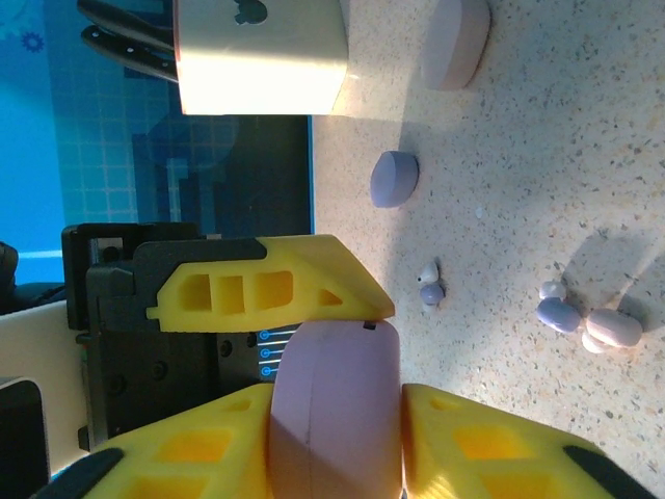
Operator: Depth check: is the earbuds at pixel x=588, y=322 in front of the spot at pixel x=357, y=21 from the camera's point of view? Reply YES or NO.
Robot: YES.
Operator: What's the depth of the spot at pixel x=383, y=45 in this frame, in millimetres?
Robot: 404 millimetres.
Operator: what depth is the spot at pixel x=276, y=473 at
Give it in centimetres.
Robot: 7.6 centimetres.
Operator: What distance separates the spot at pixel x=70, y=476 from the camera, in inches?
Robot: 2.2 inches.
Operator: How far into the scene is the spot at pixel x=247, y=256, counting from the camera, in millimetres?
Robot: 108 millimetres.
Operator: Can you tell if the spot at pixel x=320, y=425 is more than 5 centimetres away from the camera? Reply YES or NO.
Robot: YES.
